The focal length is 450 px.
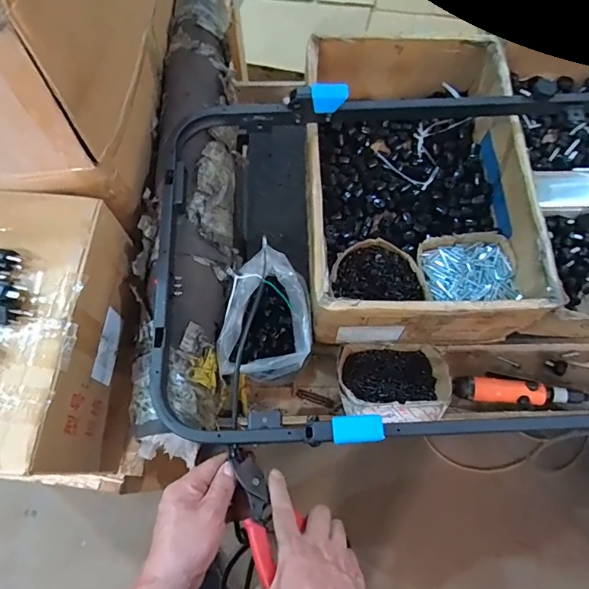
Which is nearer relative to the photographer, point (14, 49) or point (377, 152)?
point (14, 49)

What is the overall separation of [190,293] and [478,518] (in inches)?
45.70

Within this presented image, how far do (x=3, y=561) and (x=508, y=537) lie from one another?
4.653 feet

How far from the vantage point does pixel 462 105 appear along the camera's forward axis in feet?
2.399

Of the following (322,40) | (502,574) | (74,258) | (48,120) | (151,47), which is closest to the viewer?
(48,120)

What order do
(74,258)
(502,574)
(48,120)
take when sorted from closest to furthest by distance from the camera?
1. (48,120)
2. (74,258)
3. (502,574)

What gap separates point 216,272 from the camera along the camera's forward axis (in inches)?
26.26

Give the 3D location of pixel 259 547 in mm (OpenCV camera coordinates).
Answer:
(-36, 256, 460)

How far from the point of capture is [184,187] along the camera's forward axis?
672 millimetres

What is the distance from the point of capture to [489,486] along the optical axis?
1317mm

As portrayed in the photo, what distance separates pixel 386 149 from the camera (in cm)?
91.0

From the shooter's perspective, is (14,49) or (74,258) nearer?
(14,49)

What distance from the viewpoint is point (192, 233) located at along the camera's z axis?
0.662 metres

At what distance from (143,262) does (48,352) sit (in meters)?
0.176

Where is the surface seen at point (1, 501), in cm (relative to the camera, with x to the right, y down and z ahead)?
(-85.2, 60.1, 131.8)

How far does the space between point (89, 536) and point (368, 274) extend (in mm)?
1132

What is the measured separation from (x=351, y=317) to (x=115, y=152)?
39.6cm

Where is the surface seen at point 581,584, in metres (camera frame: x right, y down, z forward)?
(0.894, 0.906, 1.417)

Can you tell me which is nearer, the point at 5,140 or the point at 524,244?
the point at 5,140

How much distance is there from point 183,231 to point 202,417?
26.3cm

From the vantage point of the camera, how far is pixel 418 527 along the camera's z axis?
132.6 cm

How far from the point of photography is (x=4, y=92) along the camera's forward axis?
466 mm

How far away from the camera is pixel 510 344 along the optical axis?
82.4 cm
